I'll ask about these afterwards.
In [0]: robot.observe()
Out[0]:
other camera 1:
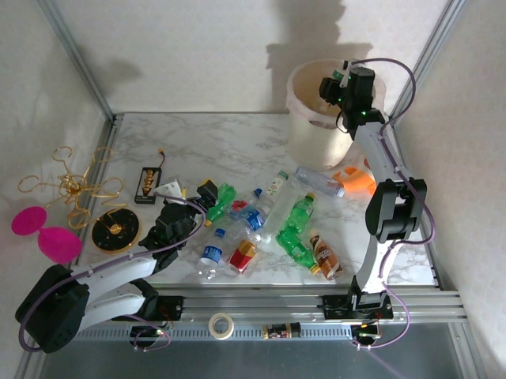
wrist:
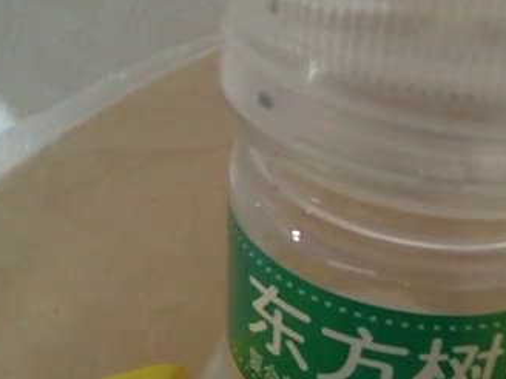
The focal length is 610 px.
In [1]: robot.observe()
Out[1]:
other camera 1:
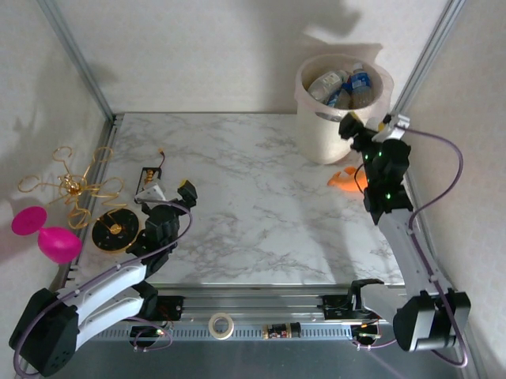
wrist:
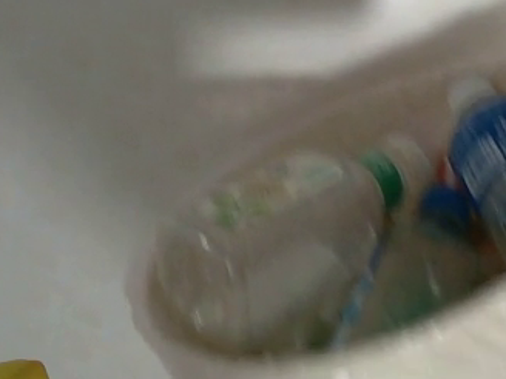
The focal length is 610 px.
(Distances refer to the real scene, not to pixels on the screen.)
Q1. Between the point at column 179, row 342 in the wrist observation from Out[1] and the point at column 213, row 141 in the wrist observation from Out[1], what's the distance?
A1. Around 24.4 cm.

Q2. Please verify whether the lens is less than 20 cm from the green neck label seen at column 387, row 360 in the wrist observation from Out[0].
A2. Yes.

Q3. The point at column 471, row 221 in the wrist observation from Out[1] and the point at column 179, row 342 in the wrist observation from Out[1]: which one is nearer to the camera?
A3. The point at column 179, row 342 in the wrist observation from Out[1].

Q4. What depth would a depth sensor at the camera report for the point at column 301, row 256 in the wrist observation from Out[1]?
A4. Around 34.0 cm.

